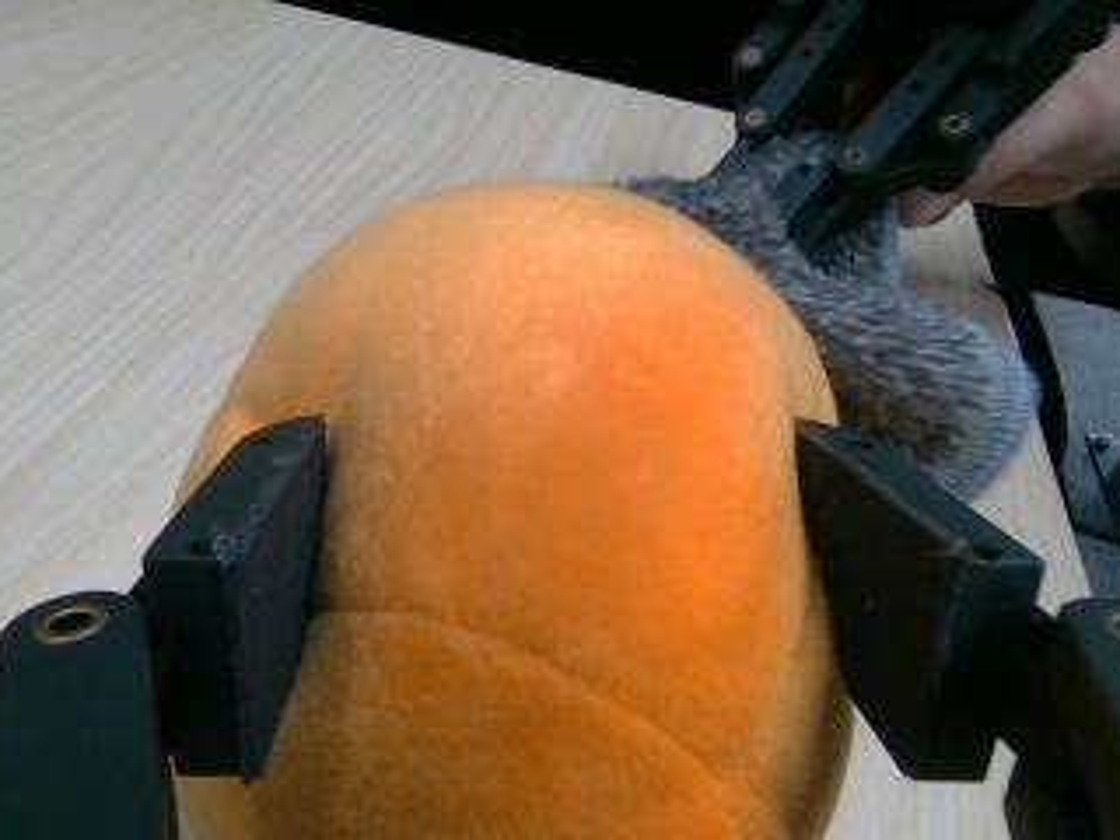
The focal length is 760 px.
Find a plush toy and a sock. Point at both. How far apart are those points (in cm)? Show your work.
Plush toy: pixel (547, 421), depth ≈ 8.2 cm
Sock: pixel (908, 351), depth ≈ 15.7 cm
Offset across the image ≈ 8.3 cm
Depth offset = 15.7 − 8.2 = 7.5 cm
Total distance = √(offset across the image² + depth offset²) = √(8.3² + 7.5²) = 11.2 cm
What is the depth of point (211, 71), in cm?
39.0
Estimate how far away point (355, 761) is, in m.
0.078
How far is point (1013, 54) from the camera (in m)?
0.175
